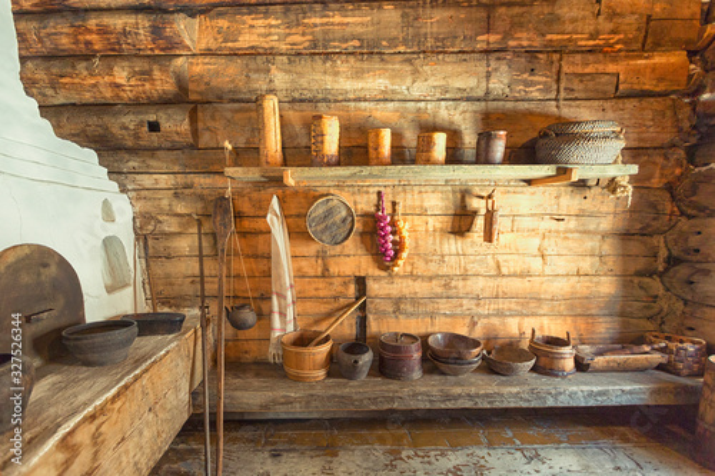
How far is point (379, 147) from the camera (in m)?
2.109
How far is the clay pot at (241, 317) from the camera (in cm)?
227.3
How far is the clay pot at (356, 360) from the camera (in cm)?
216.8
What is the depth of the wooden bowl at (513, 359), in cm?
232.4
